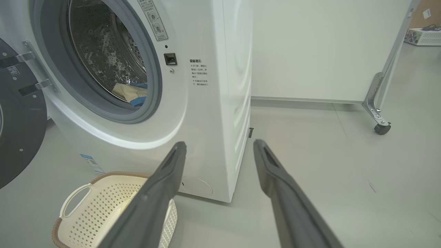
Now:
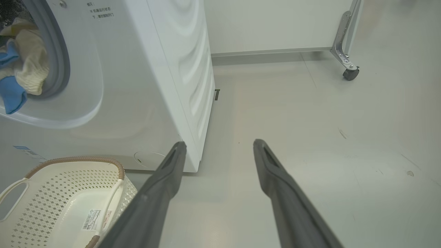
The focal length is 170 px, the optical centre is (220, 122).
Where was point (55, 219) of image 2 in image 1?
[101, 224]
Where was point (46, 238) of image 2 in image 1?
[92, 239]
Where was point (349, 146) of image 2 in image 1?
[378, 201]
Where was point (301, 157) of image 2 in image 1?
[330, 205]
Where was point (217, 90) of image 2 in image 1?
[251, 128]
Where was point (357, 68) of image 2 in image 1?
[388, 124]
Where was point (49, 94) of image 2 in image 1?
[134, 121]
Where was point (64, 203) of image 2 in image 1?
[111, 210]
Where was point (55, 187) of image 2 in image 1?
[108, 195]
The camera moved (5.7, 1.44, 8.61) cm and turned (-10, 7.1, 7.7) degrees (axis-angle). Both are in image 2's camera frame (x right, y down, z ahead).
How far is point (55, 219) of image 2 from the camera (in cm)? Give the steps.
Same point in image 1: (101, 224)
Lens distortion: too large to triangulate
Estimated depth: about 44.5 cm
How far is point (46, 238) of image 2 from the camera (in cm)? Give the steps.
Same point in image 1: (92, 239)
Lens distortion: too large to triangulate
Estimated depth: about 41.2 cm
